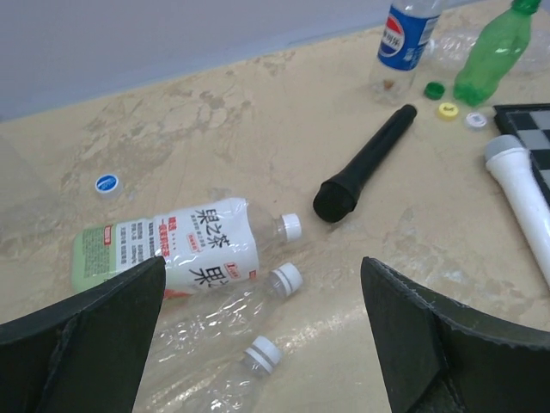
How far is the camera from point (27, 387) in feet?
0.22

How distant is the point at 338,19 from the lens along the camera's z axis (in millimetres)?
625

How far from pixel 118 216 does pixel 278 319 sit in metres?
0.24

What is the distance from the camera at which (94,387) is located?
0.09m

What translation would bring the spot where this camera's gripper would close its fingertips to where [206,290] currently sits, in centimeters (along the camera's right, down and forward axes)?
(-6.5, 5.6, 18.5)

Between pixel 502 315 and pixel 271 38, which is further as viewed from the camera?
pixel 271 38

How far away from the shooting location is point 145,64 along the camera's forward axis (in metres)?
0.54

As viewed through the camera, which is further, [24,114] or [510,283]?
[24,114]

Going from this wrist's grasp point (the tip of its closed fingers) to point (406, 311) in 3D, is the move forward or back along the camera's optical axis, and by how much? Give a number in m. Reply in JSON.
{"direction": "back", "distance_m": 0.051}

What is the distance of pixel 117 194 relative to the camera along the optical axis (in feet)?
1.42

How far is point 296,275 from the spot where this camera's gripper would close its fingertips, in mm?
209

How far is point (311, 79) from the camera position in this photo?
0.55 metres

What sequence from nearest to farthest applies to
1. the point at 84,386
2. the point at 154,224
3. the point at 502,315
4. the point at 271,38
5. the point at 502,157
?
the point at 84,386 → the point at 154,224 → the point at 502,315 → the point at 502,157 → the point at 271,38

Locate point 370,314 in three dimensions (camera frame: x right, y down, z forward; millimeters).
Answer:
(36, 42, 135)

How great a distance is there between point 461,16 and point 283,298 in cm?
66.6

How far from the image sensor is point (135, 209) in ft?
1.39

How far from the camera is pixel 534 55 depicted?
0.56 metres

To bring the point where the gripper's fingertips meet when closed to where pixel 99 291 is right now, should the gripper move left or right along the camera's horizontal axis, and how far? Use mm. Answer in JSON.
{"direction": "left", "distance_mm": 48}

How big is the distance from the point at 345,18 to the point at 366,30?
0.05m

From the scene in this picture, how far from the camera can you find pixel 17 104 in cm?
51.3

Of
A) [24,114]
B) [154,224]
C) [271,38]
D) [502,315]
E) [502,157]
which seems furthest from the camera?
[271,38]

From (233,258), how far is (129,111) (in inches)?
13.09

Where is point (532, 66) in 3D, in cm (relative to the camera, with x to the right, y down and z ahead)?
(42.8, -24.2, 56.3)

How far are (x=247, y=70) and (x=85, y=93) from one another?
10.41 inches

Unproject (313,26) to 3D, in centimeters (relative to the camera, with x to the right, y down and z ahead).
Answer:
(6.1, -33.8, 61.5)

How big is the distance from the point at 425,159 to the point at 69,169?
49.4 centimetres

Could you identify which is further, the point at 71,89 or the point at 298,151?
the point at 71,89
